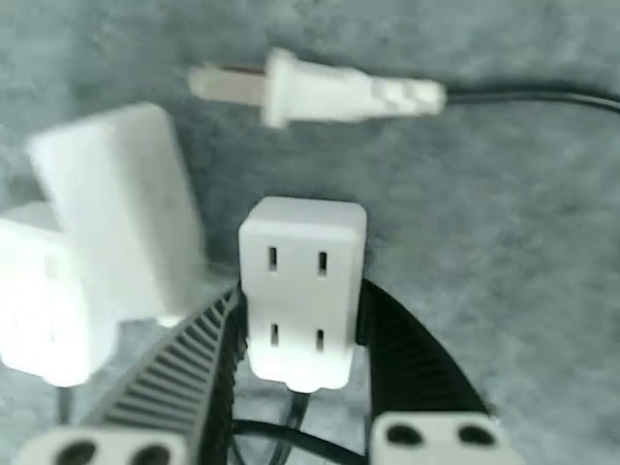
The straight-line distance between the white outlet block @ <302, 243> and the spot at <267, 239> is 9 millimeters.
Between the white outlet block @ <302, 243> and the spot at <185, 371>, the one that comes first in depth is the spot at <185, 371>.
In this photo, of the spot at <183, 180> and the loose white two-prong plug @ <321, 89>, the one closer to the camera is the loose white two-prong plug @ <321, 89>.
